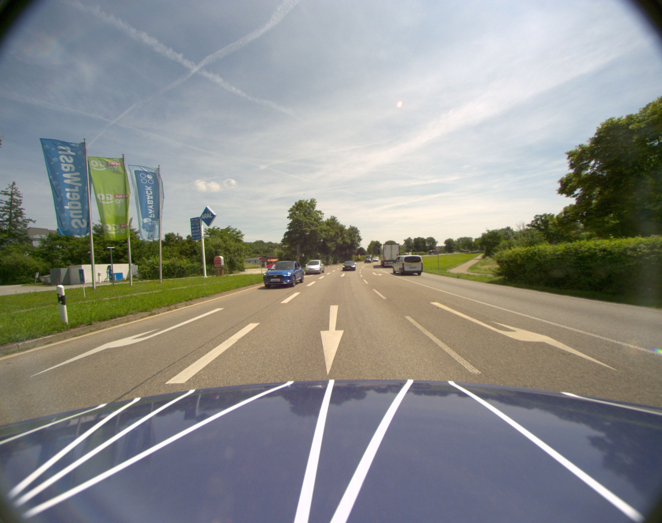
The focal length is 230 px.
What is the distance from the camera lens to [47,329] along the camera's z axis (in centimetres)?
583

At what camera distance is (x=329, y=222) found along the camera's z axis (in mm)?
56283

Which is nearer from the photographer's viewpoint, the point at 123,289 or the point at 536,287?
the point at 536,287

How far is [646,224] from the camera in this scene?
1283cm

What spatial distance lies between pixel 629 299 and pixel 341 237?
58.2m

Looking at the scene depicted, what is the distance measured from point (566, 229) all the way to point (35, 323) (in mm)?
25416

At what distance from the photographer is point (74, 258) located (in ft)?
134

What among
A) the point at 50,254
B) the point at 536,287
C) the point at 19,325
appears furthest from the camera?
the point at 50,254

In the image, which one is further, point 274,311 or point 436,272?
point 436,272

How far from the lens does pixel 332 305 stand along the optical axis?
868 cm

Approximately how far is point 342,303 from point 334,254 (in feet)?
180

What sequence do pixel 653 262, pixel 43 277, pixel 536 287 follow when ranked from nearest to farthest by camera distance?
pixel 653 262 < pixel 536 287 < pixel 43 277

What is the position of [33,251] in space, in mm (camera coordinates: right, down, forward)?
(-49129, -2038, 38166)

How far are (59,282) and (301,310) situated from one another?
3849 centimetres

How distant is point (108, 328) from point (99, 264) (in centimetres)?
3699

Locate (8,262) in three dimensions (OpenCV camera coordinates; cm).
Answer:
(-4861, -27, 3495)

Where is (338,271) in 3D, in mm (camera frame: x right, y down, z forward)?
(934, 1012, 34192)

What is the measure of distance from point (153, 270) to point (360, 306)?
29.7m

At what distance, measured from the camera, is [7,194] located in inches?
1527

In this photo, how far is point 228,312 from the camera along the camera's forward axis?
823cm

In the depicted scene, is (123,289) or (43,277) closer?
(123,289)

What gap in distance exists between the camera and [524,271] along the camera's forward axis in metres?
12.1

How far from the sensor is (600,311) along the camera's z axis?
6.57 meters
